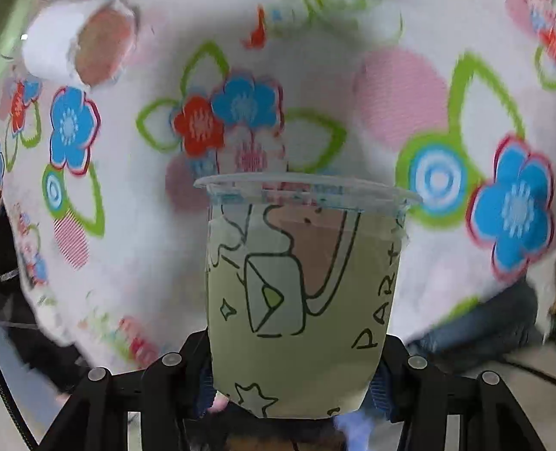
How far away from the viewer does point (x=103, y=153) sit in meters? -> 0.171 m
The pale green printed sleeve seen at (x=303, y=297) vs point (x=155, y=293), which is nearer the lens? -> The pale green printed sleeve seen at (x=303, y=297)
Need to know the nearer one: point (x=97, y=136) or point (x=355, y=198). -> Point (x=355, y=198)
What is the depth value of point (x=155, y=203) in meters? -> 0.173 m
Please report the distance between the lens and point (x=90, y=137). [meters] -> 0.170 m
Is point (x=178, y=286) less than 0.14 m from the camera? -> No
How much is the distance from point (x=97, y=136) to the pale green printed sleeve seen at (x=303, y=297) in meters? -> 0.203 m
